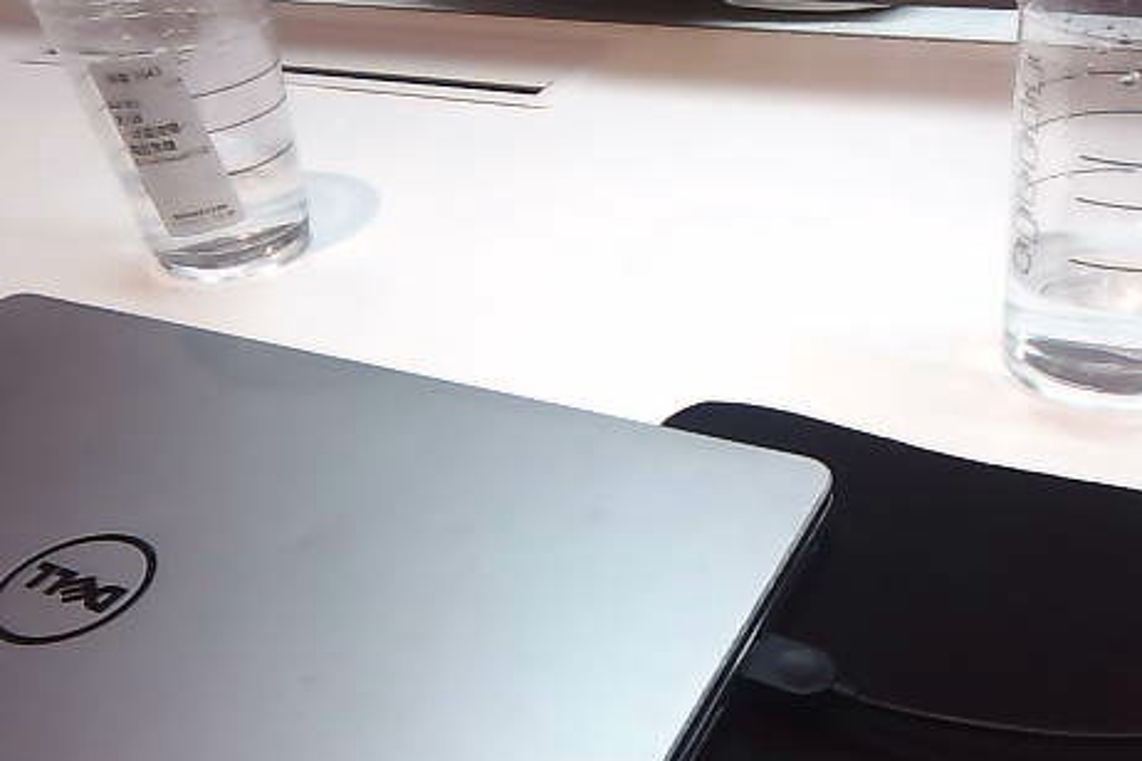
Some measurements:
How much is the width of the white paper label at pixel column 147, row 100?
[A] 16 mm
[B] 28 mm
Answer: [B]
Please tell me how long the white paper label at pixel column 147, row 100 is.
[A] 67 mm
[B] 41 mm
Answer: [A]
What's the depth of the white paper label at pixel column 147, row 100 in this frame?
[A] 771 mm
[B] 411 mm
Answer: [B]
